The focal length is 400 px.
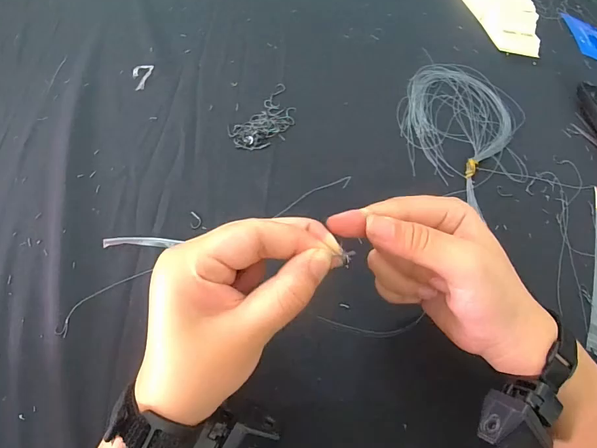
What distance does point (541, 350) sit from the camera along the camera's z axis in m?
0.203

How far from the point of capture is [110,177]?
339mm

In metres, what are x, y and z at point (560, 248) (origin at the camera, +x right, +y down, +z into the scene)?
(0.254, 0.010, 0.324)

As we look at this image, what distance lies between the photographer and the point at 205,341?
179 mm

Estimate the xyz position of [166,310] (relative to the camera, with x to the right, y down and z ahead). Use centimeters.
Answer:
(-6.2, 4.0, 17.8)

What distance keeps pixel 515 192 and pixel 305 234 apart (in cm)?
25.3

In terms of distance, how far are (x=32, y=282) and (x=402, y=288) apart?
1.007ft

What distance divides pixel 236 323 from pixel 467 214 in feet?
0.489

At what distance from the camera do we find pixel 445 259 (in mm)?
197

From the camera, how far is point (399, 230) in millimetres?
205

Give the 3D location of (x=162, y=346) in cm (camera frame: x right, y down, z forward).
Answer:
(-6.6, 5.9, 18.1)

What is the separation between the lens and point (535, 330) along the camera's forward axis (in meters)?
0.205

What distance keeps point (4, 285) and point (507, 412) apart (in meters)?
0.414

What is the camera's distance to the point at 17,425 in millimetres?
244

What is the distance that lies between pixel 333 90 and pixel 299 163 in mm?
95

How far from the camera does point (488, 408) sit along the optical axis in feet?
0.651

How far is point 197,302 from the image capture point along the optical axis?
0.177 metres
